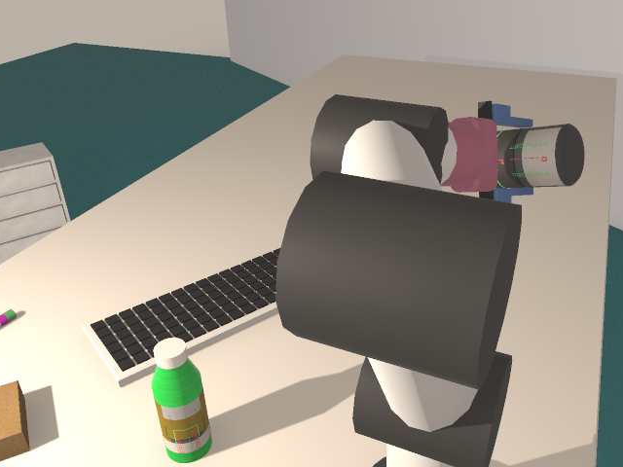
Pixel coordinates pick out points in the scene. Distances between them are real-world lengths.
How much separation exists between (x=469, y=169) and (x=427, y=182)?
259 millimetres

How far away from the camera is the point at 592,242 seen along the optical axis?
95.8 centimetres

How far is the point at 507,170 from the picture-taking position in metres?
0.725

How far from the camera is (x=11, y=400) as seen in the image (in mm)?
670

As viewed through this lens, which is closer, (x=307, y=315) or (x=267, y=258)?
(x=307, y=315)

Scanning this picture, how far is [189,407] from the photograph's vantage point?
23.14 inches

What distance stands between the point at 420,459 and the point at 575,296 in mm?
488

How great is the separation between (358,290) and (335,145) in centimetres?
26.5

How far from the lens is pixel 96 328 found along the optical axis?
2.603ft

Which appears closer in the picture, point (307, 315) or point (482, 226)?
point (482, 226)

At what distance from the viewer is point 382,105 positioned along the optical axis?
52.0 centimetres

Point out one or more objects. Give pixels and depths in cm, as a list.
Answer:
- bottle (180, 403): 58.1 cm
- can (539, 157): 68.9 cm
- keyboard (186, 316): 80.7 cm

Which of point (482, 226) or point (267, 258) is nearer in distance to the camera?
point (482, 226)

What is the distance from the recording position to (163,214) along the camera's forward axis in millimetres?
1099

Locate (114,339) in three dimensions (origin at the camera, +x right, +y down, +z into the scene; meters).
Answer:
(-0.249, 0.134, 0.773)

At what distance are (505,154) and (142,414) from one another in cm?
52.3

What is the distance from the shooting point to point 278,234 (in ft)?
3.343

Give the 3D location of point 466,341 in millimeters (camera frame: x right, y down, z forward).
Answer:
(66, 46, 254)
